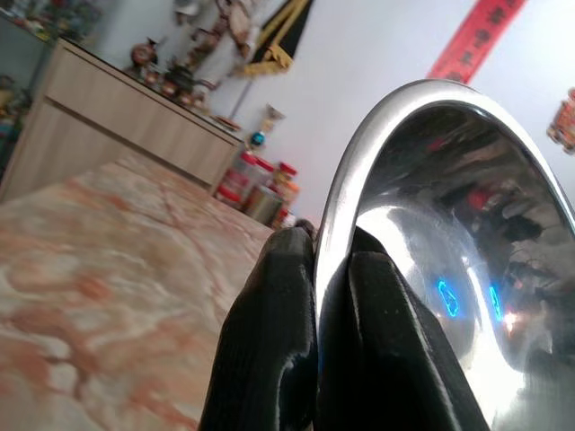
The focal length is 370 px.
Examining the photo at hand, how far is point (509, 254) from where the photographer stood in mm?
172

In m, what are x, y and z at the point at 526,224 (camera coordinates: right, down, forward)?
(0.107, 0.005, 0.165)

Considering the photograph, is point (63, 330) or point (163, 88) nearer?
point (63, 330)

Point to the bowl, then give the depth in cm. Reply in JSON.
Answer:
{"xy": [432, 233], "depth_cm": 16.5}

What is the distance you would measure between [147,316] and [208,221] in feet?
1.443

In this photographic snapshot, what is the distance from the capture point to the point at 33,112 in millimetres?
1077

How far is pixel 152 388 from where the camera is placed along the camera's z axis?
13.86 inches

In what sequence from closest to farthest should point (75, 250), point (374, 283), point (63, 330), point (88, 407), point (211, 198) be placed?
point (374, 283) → point (88, 407) → point (63, 330) → point (75, 250) → point (211, 198)

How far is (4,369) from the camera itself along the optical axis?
0.952 ft

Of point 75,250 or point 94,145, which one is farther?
point 94,145

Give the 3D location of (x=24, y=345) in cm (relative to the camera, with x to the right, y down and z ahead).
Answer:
(-23.3, 11.5, 31.7)

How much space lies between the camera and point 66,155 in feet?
3.677

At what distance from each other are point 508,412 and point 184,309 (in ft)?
1.381

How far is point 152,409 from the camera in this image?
13.03 inches

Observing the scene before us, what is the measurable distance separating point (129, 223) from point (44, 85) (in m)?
0.716

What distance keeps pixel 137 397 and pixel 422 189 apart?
32.2cm

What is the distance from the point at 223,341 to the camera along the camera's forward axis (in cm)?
6.3

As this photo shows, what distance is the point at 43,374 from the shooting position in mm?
303
